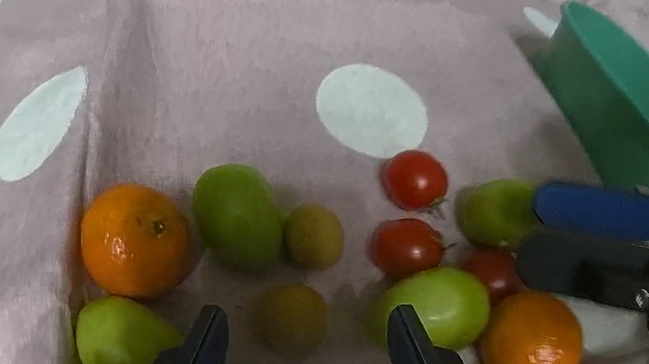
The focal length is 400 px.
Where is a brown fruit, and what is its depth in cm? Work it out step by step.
Position in the image: (291, 316)
Edge pixels: (258, 302), (325, 335)
Apparent span = √((325 − 258)² + (335 − 302)²) = 75 px
Physical span ≈ 2.9 cm
Depth = focal length × physical span / apparent span = 400 × 2.9 / 75 = 15.5 cm
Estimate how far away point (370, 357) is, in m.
0.158
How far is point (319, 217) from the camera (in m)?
0.164
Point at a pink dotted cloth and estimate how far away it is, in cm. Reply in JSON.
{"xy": [249, 42], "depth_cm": 23.1}
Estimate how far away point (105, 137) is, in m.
0.159
